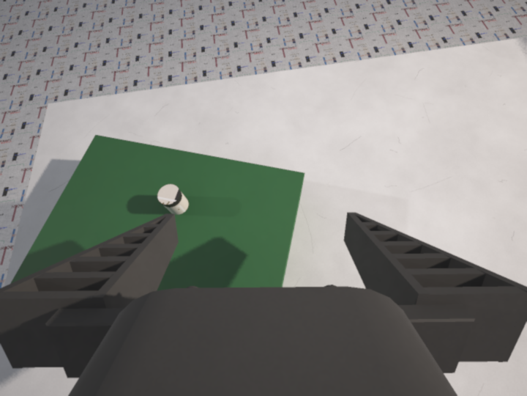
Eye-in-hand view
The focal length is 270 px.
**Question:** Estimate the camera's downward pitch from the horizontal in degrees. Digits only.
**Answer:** 66

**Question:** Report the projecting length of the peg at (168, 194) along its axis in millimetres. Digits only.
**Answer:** 19

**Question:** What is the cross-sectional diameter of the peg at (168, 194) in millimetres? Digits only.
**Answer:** 15

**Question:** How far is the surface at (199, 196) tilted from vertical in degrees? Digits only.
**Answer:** 90

